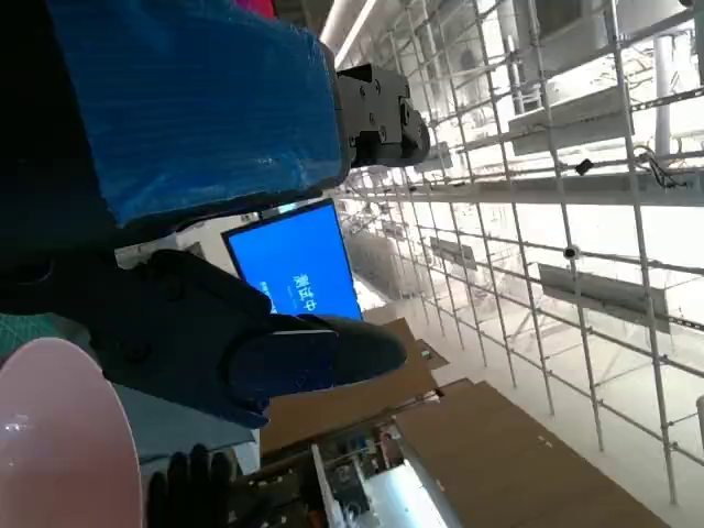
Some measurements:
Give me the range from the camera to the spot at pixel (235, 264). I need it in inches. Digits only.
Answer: 51.6
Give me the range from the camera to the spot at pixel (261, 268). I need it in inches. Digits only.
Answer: 52.5
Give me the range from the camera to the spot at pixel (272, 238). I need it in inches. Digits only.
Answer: 52.3
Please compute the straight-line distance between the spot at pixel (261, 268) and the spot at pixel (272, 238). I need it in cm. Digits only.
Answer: 10.1
